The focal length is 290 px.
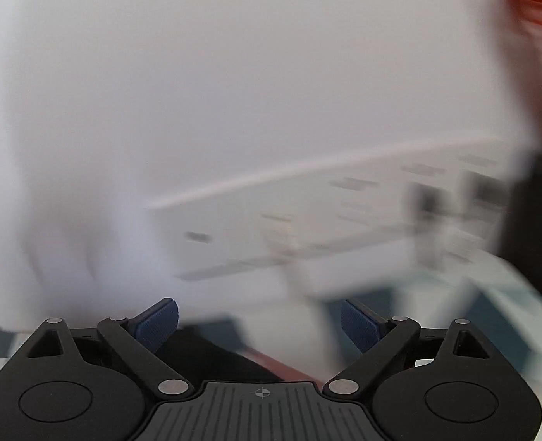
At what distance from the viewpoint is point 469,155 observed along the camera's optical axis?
11.13 inches

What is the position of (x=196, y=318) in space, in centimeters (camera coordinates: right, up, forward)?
(-9.0, -11.9, 33.7)

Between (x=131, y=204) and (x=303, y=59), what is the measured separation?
216 millimetres

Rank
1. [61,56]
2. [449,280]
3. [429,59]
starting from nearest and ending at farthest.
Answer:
[61,56]
[429,59]
[449,280]

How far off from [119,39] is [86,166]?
0.426 feet

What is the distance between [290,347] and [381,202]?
0.176m

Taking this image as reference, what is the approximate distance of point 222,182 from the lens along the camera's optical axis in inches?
10.86

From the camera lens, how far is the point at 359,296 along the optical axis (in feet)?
1.040

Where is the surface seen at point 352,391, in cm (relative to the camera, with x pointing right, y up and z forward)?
(1.8, -3.6, 5.4)

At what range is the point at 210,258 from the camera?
0.308 meters

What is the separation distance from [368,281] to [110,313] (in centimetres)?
32.6

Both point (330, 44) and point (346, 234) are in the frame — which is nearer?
point (330, 44)

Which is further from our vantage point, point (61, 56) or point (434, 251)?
point (434, 251)

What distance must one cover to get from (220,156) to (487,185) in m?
0.323

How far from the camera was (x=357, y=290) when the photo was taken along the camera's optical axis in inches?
12.85

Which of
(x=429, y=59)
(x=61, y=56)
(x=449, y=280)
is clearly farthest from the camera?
(x=449, y=280)

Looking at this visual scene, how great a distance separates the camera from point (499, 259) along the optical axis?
30.1cm

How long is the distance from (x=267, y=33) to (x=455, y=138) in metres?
0.226

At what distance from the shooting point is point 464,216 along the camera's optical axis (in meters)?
0.315

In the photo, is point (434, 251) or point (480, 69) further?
point (434, 251)

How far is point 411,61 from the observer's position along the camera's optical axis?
0.788 feet

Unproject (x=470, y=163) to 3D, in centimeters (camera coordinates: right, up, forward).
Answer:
(23.6, 7.1, 28.7)

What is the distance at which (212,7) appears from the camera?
206 millimetres
